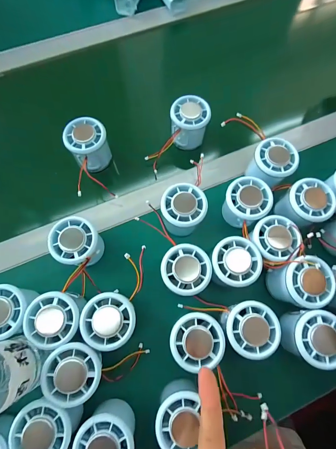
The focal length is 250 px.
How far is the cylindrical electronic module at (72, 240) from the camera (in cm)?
31.6
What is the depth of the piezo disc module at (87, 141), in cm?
36.1
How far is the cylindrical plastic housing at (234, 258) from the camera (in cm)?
31.6
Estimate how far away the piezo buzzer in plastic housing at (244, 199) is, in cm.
34.0
